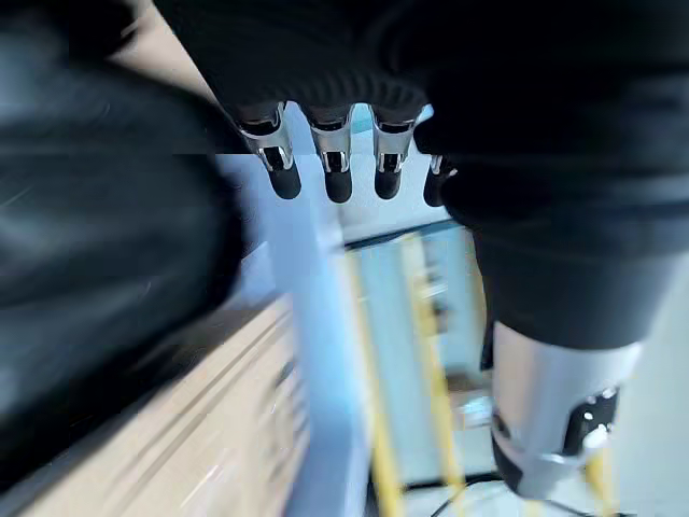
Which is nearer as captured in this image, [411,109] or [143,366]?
[411,109]

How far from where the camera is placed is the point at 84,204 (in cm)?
12.5

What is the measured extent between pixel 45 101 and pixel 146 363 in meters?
0.101

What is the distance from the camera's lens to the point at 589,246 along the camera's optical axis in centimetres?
5.3

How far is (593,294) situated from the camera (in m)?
0.057

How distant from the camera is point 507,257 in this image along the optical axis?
0.062m

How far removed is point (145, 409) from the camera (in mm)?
110

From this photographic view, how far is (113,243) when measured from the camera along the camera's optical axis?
136mm

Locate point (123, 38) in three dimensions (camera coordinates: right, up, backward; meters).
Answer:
(-0.099, 0.104, -0.146)

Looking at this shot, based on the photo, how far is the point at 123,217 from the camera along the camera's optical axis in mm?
142

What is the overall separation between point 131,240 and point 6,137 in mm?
53

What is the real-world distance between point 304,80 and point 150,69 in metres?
0.127

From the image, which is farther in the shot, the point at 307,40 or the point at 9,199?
the point at 9,199

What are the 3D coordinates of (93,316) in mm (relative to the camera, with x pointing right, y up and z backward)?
(-95, -14, -125)

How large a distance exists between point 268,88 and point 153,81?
11.3cm

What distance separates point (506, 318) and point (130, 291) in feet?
0.473

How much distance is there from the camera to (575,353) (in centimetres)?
6.1

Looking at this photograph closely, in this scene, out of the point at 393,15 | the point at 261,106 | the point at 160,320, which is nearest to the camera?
the point at 393,15

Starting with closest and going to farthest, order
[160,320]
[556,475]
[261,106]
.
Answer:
[556,475], [261,106], [160,320]

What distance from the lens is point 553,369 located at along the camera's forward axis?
6.4 centimetres

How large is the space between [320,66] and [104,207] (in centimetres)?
11.1

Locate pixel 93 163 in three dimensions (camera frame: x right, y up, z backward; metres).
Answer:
(-0.099, 0.044, -0.129)
